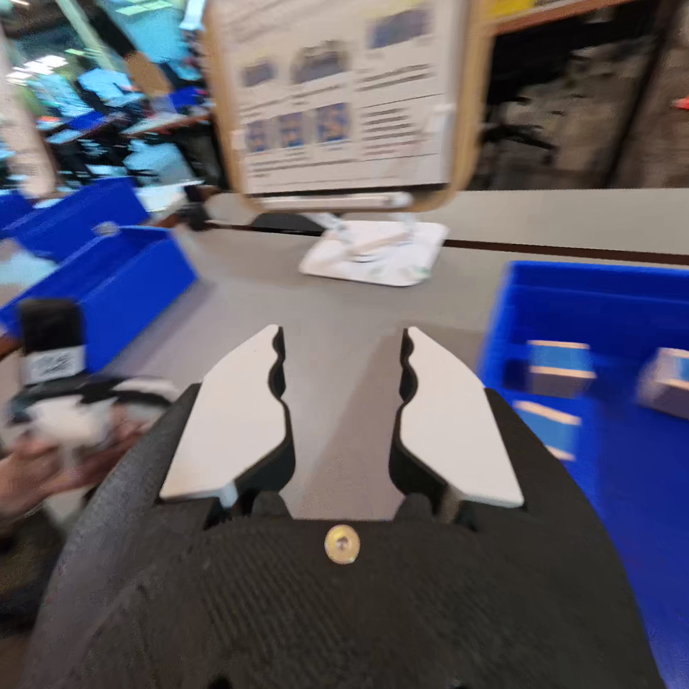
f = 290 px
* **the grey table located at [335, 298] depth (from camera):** 46.2 centimetres.
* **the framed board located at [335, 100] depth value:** 31.2 centimetres.
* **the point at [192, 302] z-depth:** 55.8 centimetres.
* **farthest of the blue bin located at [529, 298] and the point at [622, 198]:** The point at [622, 198].
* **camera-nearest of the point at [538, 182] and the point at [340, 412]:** The point at [340, 412].
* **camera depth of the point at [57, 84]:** 417.1 centimetres.
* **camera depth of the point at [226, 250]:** 66.0 centimetres.
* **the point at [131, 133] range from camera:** 250.1 centimetres.
